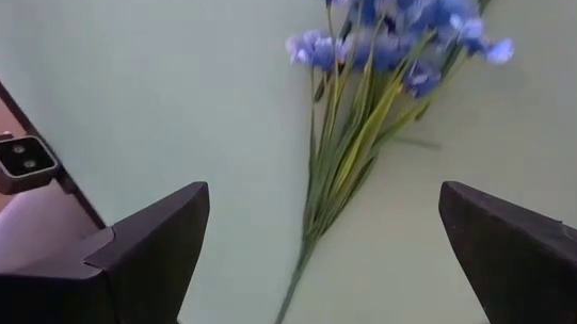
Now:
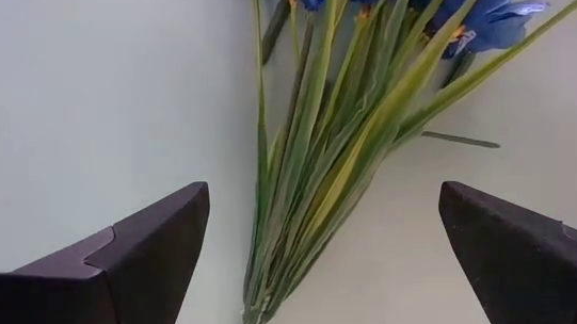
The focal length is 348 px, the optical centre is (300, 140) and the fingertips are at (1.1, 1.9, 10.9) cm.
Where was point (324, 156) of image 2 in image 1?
[340, 147]
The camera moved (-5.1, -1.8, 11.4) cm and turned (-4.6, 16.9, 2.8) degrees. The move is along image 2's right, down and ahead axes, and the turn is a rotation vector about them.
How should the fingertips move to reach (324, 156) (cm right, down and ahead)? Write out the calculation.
Match in image 1: (340, 147)
Lens distortion: small
Without the rotation = (340, 147) rotated by (4.6, -16.9, -2.8) degrees = (236, 119)
Shift in x = 236 - 324 = -88 px
Pixels from centre = 236 - 300 = -64 px
Depth = (focal length * move right - pixels from centre * move ahead) / shift = (348 * (-5.1) - (-64) * 11.4) / (-88) = (-1774.8 - (-729.6)) / (-88) = -1045.2 / (-88) = 11.9 cm
Right of the camera = (x - centre x) * depth / focal length = (324 - 300) * 11.9 / 348 = 0.8 cm
Down from the camera = (y - centre y) * depth / focal length = (156 - 140) * 11.9 / 348 = 0.5 cm
Offset = (right, down, depth) - fingertips = (0.8, 0.5, 11.9) - (1.1, 1.9, 10.9) = (-0.3, -1.4, 1.0) cm
If I closed now, would that point be between the fingertips? maybe
